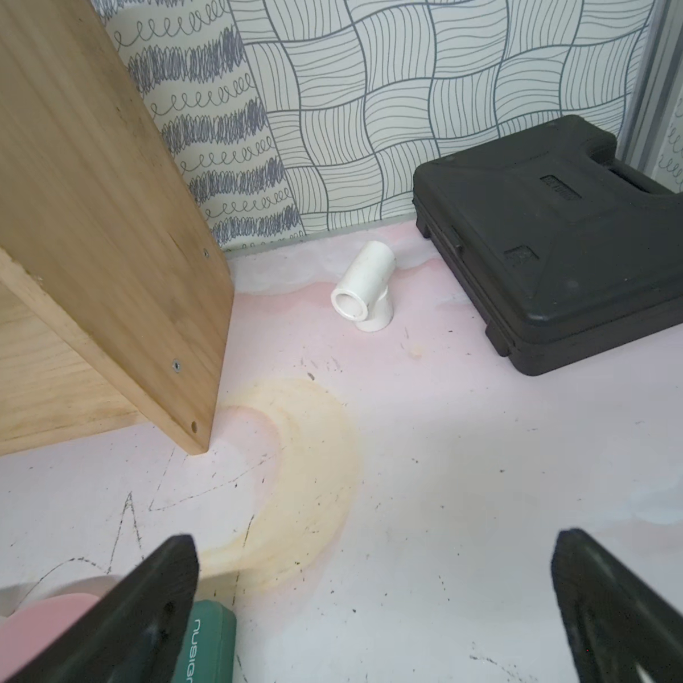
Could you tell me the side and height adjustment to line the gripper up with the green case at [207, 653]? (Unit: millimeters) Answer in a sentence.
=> In its own frame, the gripper should go toward the green case by 83 millimetres left and 134 millimetres down.
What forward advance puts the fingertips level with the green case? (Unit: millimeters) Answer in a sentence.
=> The remaining forward travel before the fingers are even with the green case is 43 millimetres.
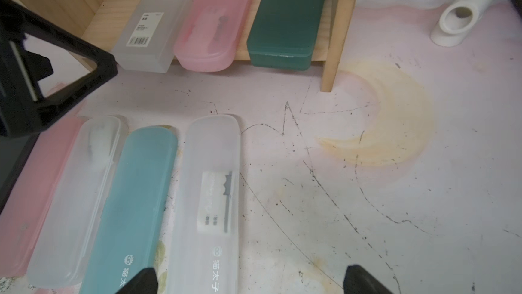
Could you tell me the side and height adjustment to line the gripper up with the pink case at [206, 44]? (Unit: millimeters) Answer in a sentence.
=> In its own frame, the gripper should go toward the pink case at [206, 44] by 50 millimetres left and 96 millimetres up.
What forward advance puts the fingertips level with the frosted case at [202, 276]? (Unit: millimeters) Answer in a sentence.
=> The remaining forward travel before the fingers are even with the frosted case at [202, 276] is 76 millimetres.
